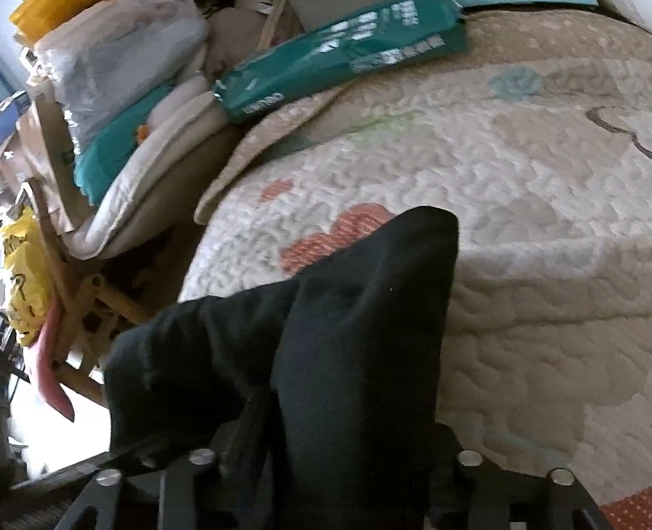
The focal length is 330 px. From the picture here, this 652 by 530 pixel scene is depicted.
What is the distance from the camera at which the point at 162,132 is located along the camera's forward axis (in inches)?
15.47

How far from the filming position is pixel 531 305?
14.6 centimetres

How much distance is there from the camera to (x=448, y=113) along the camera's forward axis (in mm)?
286

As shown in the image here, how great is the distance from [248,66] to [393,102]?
0.727 feet

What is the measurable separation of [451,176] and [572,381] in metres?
0.165

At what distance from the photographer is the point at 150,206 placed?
0.432m

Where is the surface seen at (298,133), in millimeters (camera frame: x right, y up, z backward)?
(-34, 163, -377)

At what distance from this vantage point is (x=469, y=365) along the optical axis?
0.491 feet

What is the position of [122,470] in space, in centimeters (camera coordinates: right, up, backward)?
(-8.0, -7.5, -8.7)

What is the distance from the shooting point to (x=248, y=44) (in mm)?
549

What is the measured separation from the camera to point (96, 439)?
2.439ft

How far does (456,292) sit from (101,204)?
586 mm

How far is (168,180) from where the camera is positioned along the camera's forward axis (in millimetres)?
416

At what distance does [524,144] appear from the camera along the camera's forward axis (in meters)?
0.213

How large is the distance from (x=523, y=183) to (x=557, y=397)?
14.5 centimetres

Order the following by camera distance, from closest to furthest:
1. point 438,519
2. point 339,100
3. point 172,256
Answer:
point 438,519 → point 339,100 → point 172,256

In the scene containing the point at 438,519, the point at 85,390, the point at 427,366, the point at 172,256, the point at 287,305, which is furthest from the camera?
the point at 172,256

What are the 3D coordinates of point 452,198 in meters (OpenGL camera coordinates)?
(0.088, 0.049, -0.213)

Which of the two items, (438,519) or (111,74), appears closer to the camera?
(438,519)

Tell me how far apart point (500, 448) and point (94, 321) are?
36.54 inches

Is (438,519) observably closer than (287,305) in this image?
Yes

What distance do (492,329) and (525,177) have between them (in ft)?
0.392

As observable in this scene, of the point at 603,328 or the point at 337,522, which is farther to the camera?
the point at 603,328
